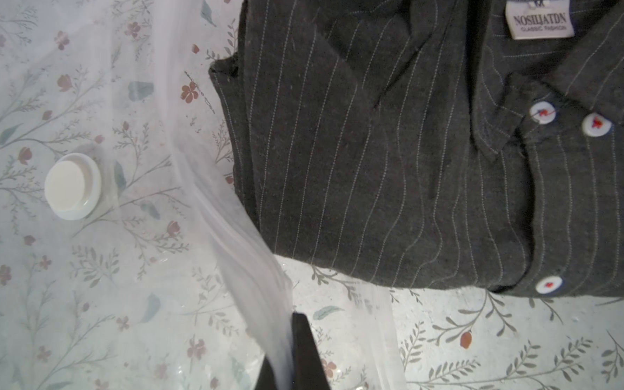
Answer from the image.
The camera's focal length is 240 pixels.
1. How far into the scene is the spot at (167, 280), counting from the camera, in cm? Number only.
19.0
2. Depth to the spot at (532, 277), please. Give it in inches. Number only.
5.1
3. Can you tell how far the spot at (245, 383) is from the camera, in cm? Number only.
18.0
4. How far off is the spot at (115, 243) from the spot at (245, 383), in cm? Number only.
15.6
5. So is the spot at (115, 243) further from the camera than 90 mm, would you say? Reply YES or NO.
YES
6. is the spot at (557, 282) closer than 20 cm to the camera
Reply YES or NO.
YES
